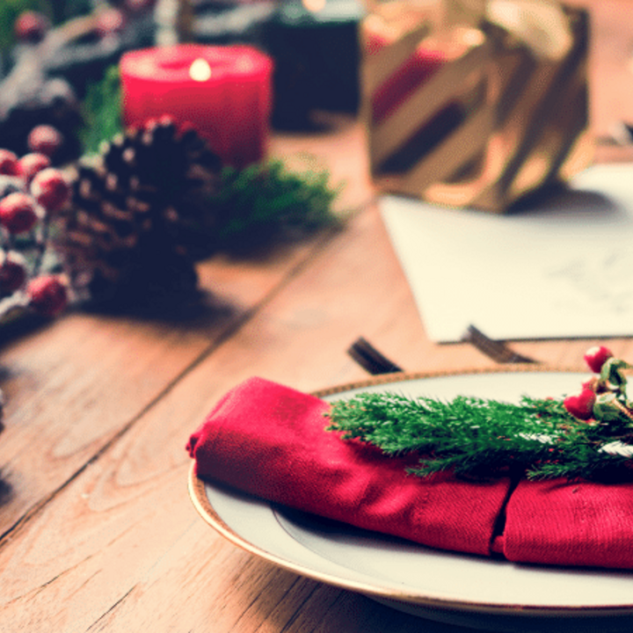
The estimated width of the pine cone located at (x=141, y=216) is 0.061 m.
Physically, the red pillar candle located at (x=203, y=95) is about 0.076 m in length.
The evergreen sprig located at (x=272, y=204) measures 0.040 m across.
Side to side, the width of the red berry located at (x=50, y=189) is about 0.016 m.
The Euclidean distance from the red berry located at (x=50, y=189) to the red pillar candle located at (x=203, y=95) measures 0.138 m.
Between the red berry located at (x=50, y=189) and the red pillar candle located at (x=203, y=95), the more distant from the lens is the red pillar candle.
